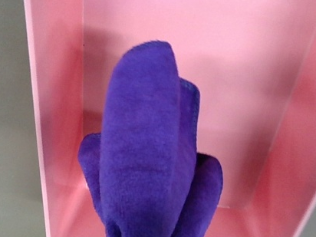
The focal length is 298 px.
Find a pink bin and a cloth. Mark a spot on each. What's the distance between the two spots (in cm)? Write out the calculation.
Pink bin: pixel (288, 116), depth ≈ 31.2 cm
Cloth: pixel (143, 169), depth ≈ 14.6 cm
Difference across the image ≈ 15.5 cm
Depth difference = 31.2 - 14.6 = 16.6 cm
Straight-line distance = √(difference across the image² + depth difference²) = √(15.5² + 16.6²) = 22.7 cm
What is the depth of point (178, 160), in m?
0.157
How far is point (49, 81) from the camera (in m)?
0.231
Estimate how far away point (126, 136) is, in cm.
15.4
